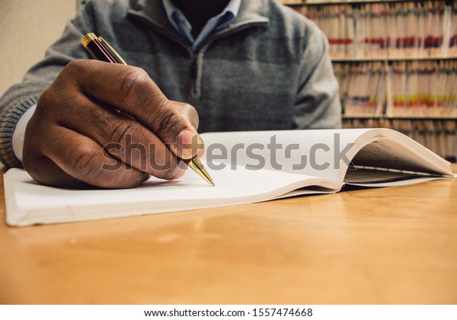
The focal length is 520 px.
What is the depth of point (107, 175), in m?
0.32
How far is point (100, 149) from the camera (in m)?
0.33
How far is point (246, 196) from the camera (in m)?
0.31
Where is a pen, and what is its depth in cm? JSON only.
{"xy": [114, 57], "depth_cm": 36.6}
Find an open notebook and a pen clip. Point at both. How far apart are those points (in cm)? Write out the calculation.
Open notebook: at (239, 174), depth ≈ 36.9 cm
Pen clip: at (111, 50), depth ≈ 36.7 cm
Gap in the image plane ≈ 12.7 cm
Depth gap = 36.9 − 36.7 = 0.2 cm
Distance = √(gap in the image plane² + depth gap²) = √(12.7² + 0.2²) = 12.7 cm
